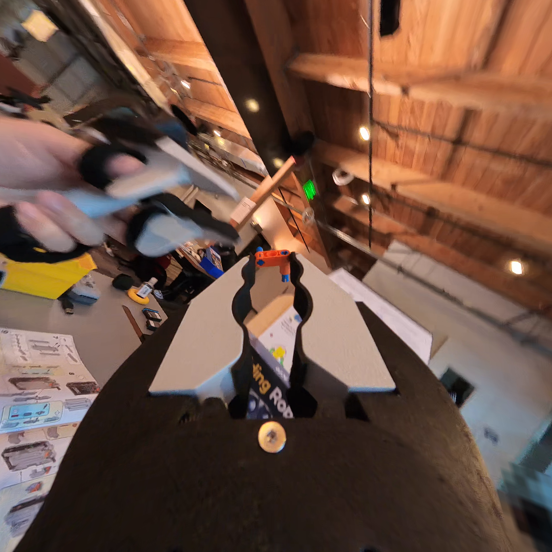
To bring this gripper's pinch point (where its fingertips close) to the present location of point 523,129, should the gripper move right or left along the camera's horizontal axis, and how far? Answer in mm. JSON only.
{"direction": "right", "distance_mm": 2119}

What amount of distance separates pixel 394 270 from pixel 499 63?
327.4 cm

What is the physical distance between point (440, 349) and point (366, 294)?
424.5 centimetres

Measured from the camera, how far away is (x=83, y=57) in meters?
4.635

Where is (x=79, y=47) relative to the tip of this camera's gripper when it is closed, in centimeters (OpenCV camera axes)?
(-385.6, -446.4, 438.6)

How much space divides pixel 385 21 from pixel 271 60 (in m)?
1.535

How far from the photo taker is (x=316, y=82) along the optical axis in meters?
3.044

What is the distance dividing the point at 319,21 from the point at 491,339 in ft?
15.997

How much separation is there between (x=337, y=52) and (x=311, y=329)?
357.2 cm

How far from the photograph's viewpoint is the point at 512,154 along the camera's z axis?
218.3 centimetres

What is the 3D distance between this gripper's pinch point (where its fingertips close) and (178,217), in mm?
99

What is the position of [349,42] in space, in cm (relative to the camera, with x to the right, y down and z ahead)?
(75.8, -240.6, 239.1)

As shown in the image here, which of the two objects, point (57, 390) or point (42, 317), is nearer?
point (57, 390)

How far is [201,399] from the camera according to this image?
63 millimetres

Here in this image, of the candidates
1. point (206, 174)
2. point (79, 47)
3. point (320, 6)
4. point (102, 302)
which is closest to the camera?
point (206, 174)

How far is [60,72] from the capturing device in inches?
179.78

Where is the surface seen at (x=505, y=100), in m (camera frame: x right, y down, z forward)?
(1.703, -1.302, 1.718)

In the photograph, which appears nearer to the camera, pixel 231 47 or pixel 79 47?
pixel 231 47

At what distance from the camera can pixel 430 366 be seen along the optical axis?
3765 mm

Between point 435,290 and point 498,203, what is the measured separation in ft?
5.573

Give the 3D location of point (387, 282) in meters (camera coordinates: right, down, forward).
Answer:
(2.199, 0.133, 4.559)

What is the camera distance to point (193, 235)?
19.1 cm

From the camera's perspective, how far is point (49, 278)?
1.469ft

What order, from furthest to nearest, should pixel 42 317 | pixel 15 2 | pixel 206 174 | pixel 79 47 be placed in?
pixel 79 47
pixel 15 2
pixel 42 317
pixel 206 174

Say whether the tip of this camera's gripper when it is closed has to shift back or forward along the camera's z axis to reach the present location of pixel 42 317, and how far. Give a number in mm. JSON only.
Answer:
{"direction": "forward", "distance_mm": 268}

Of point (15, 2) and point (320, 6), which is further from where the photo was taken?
point (15, 2)

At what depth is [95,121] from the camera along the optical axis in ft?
0.586
